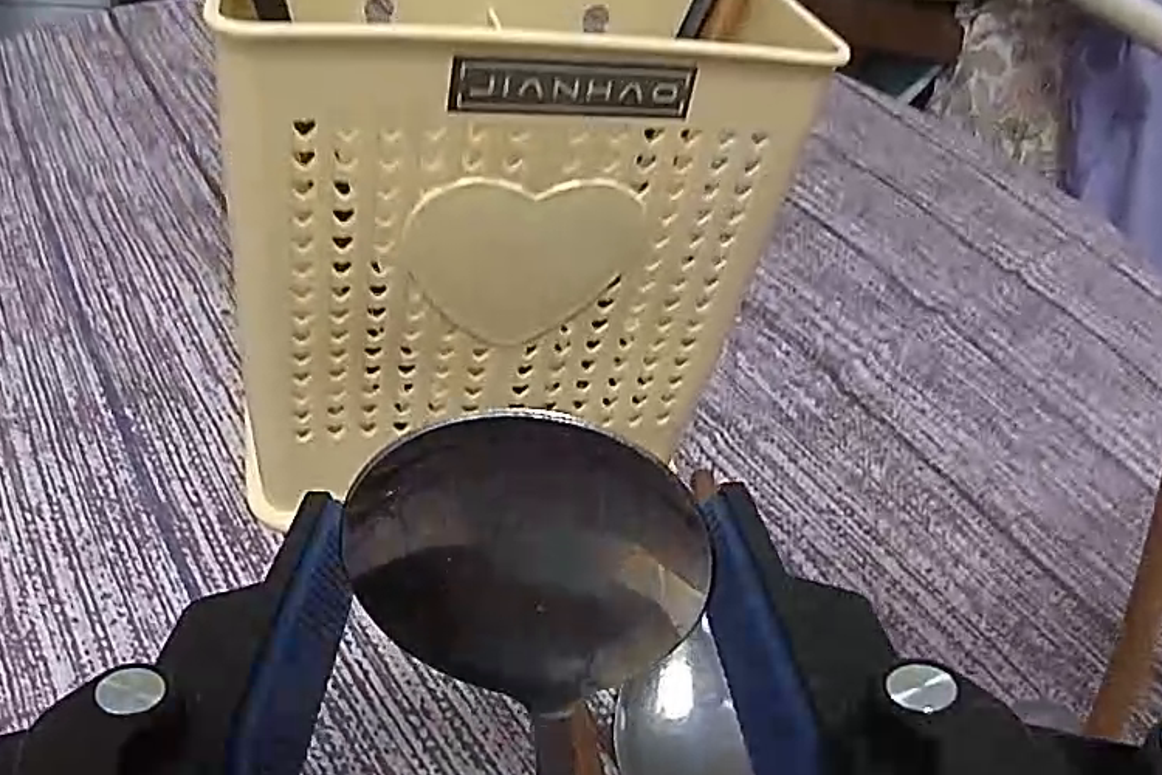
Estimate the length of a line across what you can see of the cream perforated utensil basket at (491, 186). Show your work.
True size ≈ 12.9 cm
Edges: (230, 229), (789, 179)
Apparent size = sqrt((789 - 230)^2 + (229 - 179)^2) = 561 px
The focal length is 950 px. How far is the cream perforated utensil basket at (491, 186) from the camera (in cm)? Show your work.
Depth = focal length * true size / apparent size = 950 * 12.9 / 561 = 21.8 cm
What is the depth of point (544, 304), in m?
0.226
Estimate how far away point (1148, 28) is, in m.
0.621
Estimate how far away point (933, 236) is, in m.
0.450
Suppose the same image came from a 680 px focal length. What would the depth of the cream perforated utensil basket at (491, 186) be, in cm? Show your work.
Depth = focal length * true size / apparent size = 680 * 12.9 / 561 = 15.6 cm
